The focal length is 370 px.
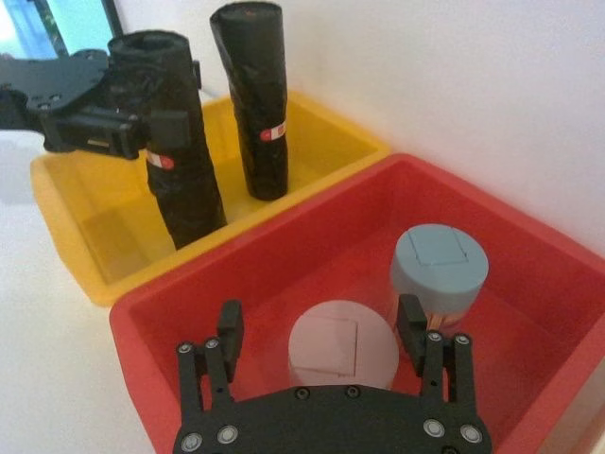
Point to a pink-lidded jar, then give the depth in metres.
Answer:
(341, 346), 0.159 metres

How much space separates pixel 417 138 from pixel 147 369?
0.816ft

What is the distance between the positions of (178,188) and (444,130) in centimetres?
19.9

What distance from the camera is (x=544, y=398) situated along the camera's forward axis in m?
0.163

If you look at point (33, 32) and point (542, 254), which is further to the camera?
point (33, 32)

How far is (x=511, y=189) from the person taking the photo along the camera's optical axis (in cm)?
25.6

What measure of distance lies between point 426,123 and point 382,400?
0.764ft

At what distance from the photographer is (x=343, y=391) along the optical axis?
0.111 metres

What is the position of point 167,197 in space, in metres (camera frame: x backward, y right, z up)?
(-0.261, -0.096, 0.021)

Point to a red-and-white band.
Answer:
(163,161)

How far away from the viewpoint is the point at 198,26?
18.59 inches

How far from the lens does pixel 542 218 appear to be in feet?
0.814

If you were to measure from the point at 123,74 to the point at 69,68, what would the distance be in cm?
3.9

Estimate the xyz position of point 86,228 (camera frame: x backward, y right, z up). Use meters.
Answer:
(-0.320, -0.189, -0.001)

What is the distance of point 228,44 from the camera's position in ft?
0.829

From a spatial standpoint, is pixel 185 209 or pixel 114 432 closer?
pixel 114 432

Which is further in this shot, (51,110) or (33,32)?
(33,32)

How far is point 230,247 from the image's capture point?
0.726 feet

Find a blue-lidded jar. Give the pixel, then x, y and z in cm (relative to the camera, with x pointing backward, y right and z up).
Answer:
[440,266], at (-18.9, 6.9, -2.0)

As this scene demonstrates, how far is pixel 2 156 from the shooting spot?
1.318 ft
